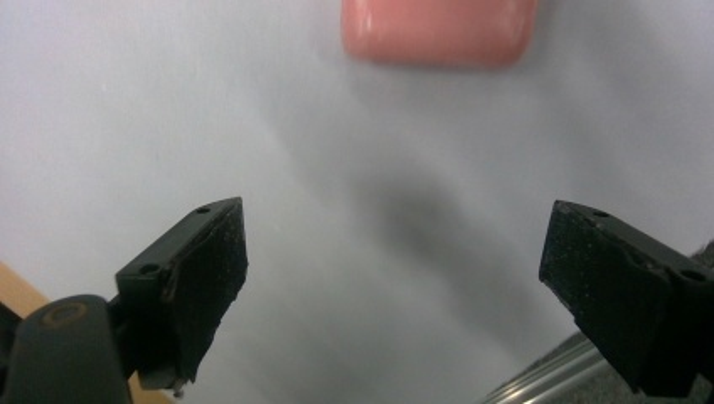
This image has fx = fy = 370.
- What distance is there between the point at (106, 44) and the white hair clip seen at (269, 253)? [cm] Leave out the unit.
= Not in view.
